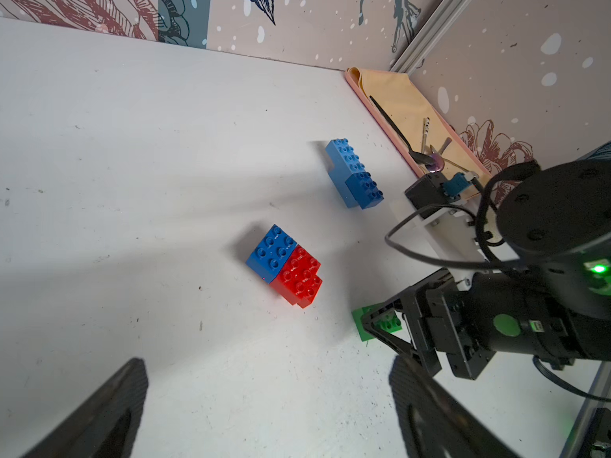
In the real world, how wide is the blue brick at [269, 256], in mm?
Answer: About 32 mm.
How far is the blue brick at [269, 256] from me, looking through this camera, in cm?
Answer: About 27 cm.
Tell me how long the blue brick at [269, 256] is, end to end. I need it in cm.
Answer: About 5 cm.
